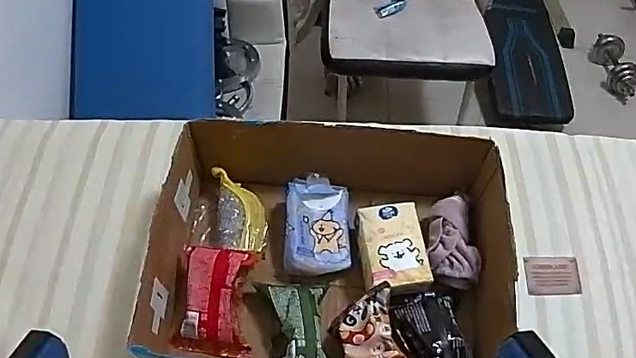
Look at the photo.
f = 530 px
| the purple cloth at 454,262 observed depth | 51.4cm |
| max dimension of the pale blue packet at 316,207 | 10.8cm |
